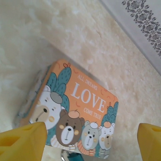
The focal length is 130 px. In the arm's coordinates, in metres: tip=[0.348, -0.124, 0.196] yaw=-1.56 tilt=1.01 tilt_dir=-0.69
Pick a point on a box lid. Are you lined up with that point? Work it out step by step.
Box lid: at (76, 107)
Spot straight below the gripper: (22, 121)
Error right in the picture ≈ 0.072 m
Error up in the picture ≈ 0.022 m
Picture right, in the arm's axes = (cos(yaw), sin(yaw)) = (cos(-1.56), sin(-1.56)) = (0.011, -1.000)
Picture up, in the arm's axes = (-sin(yaw), cos(yaw)) = (1.000, 0.011)
Move = error right * picture right + error up * picture up = 0.072 * (0.011, -1.000) + 0.022 * (1.000, 0.011) = (0.023, -0.072) m
Goal = tip + move = (0.348, -0.124) + (0.023, -0.072) = (0.371, -0.196) m
Length of the move = sqrt(0.023^2 + (-0.072)^2) = 0.076 m
Lined up (within 0.02 m)? 0.076 >= 0.02, so no
